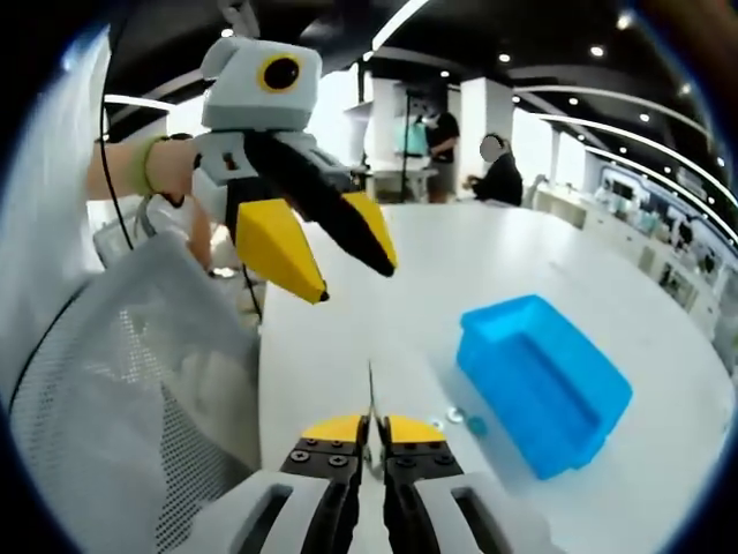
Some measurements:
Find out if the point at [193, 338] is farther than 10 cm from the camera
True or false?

true

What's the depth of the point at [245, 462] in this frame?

14.9 cm

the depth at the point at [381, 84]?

312.2 cm

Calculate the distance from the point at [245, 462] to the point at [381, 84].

487.9 cm

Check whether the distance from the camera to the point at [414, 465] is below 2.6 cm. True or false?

false

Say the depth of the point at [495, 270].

40.0 cm

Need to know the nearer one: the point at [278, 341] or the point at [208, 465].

the point at [208, 465]

